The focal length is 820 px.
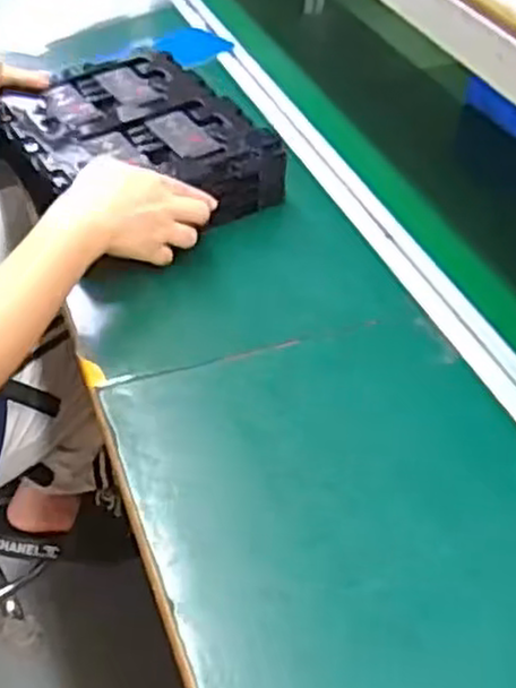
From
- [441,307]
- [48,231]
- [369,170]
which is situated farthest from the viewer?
[369,170]

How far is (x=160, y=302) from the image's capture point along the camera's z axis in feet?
2.499

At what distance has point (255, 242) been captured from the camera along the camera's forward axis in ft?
2.644

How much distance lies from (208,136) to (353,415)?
1.129 feet

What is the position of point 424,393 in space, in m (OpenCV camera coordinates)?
(0.131, 0.041, 0.676)

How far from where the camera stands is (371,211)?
84.8 cm

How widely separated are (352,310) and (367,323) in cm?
1.9

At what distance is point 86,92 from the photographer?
900 mm

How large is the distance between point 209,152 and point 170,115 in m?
0.088

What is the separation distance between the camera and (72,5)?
1376 millimetres

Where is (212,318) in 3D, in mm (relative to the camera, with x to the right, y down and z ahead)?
(-43, -22, 751)

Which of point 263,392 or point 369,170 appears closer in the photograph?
point 263,392

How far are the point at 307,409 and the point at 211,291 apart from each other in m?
0.173

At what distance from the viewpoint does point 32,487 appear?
1158 millimetres

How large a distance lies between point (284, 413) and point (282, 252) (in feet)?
0.656

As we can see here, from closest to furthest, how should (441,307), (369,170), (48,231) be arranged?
(48,231) < (441,307) < (369,170)

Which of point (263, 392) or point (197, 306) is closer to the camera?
point (263, 392)

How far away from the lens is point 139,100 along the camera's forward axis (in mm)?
896

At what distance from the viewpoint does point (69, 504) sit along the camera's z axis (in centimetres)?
119.0

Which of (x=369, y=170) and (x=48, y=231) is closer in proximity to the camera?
(x=48, y=231)

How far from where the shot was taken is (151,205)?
2.295 ft

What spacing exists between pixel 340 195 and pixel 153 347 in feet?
0.897

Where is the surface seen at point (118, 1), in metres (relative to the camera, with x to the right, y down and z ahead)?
(-0.245, -0.587, 1.441)
